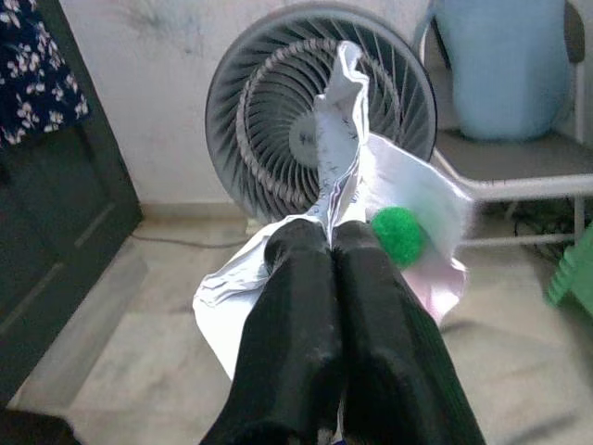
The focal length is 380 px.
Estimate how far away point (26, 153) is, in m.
0.99
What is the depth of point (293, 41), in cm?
38.7
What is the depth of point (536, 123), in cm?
94.4
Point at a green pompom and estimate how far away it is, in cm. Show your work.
Position in the image: (396, 227)
Opposite edges: (386, 207), (414, 261)
Apparent size = sqrt((414 - 386)^2 + (261 - 207)^2) = 61 px
Actual size: about 1.9 cm
Distance = focal length * actual size / apparent size = 380 * 1.9 / 61 = 11.8 cm
